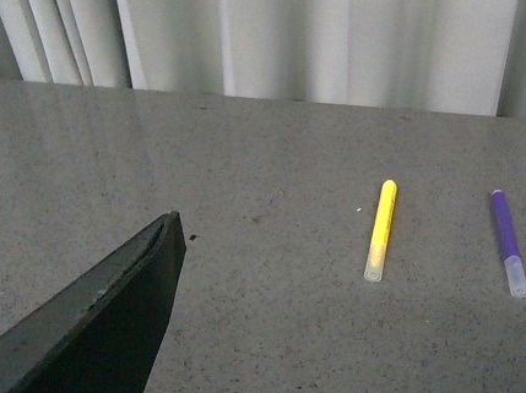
Q: With image x growing to the right, if the target is the yellow pen seen at (380,230) and the gripper is at the purple pen seen at (506,225), is the error (target x minus gripper x) negative or positive?
A: negative
Q: Which side of the frame, left or right, would you cut away to lose the yellow pen seen at (380,230) while keeping the purple pen seen at (506,225)?
A: left
